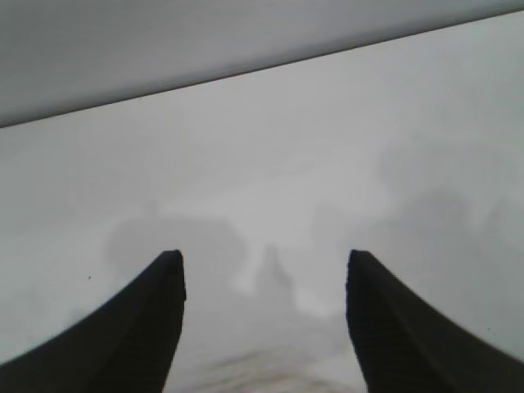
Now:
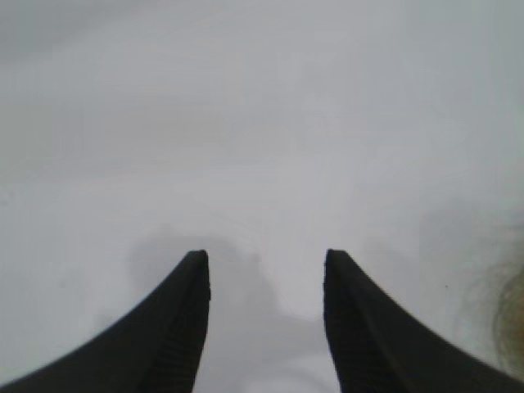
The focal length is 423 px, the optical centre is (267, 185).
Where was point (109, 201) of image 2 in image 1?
out of view
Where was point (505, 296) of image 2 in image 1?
out of view
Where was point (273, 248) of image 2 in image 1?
out of view
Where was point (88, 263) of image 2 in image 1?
out of view
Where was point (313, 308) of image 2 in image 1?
out of view
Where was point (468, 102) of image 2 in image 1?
[301, 291]
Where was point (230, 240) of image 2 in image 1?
out of view
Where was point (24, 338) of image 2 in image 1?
out of view
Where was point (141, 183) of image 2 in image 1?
out of view
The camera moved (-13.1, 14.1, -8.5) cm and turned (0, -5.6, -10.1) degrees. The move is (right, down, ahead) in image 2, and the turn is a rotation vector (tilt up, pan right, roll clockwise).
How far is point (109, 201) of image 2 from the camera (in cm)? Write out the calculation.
Match in image 1: out of view, so can't triangulate
Estimated depth: about 33.9 cm
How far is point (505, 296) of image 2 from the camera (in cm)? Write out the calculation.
Match in image 1: out of view, so can't triangulate
Estimated depth: about 31.6 cm
